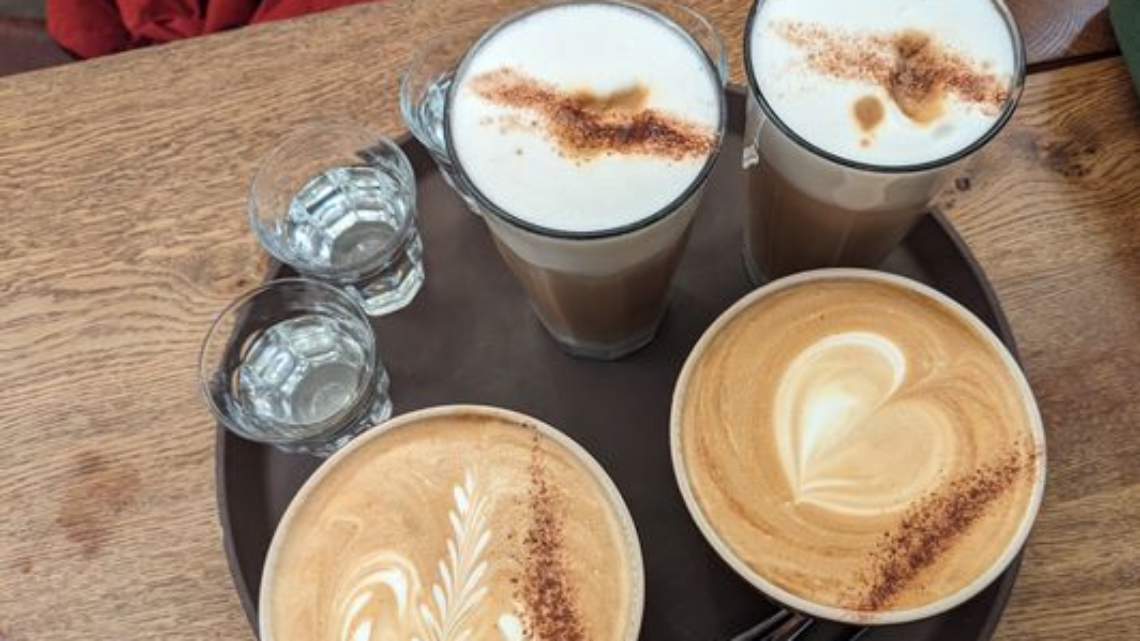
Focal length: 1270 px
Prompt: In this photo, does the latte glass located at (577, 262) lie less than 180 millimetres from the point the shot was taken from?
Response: no

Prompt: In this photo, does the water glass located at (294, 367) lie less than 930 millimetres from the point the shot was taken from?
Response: yes

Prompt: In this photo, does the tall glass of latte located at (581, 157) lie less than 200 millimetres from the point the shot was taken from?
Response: no

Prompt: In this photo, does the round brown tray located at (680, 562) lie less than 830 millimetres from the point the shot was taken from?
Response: yes

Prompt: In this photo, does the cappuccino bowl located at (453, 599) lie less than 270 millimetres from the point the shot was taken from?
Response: no

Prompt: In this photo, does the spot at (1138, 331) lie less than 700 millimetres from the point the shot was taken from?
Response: yes

